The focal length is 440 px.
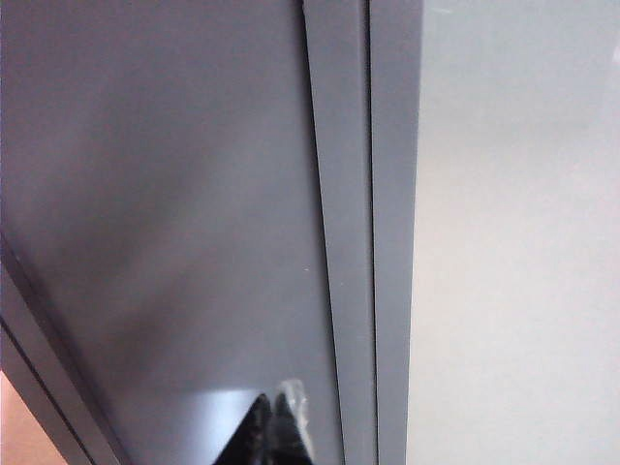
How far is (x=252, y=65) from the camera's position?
0.744 feet

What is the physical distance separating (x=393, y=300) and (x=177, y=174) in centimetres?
16.1

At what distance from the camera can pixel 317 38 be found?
0.694ft

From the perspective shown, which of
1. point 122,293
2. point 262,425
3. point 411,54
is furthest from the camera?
point 122,293

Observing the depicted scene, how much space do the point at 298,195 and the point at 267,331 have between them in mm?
116

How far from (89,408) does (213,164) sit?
0.256m

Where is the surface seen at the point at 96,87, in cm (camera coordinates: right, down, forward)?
(-11.7, -7.6, 23.6)

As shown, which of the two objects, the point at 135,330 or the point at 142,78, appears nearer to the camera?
the point at 142,78

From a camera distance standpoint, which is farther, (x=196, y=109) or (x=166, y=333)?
(x=166, y=333)

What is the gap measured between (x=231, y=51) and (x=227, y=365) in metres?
0.233

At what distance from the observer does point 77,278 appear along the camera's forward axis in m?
0.306

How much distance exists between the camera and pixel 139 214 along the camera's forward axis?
0.907 ft

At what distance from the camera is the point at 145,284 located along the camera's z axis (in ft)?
1.005

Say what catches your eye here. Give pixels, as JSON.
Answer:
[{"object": "wall", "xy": [513, 242]}]

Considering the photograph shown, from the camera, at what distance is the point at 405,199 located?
0.842 feet

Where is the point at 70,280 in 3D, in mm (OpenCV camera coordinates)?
(-170, 34, 306)

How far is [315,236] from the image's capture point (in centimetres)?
27.8

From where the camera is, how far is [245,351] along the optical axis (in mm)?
336
